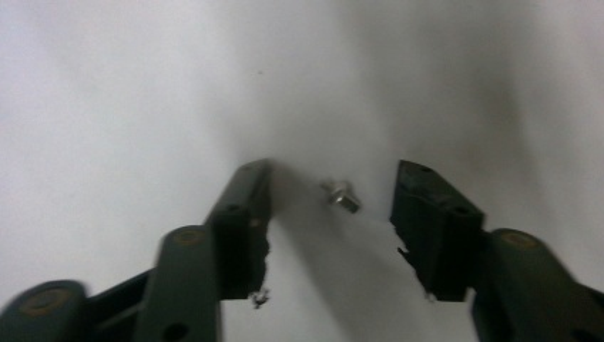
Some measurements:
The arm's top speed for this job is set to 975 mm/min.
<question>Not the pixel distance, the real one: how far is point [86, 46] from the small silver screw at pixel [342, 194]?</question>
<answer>Roughly 9.7 centimetres</answer>
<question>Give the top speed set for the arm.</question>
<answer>975 mm/min</answer>
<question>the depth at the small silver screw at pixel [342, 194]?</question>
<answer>Roughly 10.9 centimetres</answer>
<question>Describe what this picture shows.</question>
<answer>Two dark gripper jaws are open on either side of a tiny silvery metal piece on a plain, pale surface, in a blurry close-up.</answer>
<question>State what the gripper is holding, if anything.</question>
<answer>nothing; its jaws are open</answer>
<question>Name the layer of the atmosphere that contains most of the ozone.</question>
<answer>the stratosphere</answer>
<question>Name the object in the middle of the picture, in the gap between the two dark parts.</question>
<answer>a small shiny metal piece, perhaps a screw</answer>
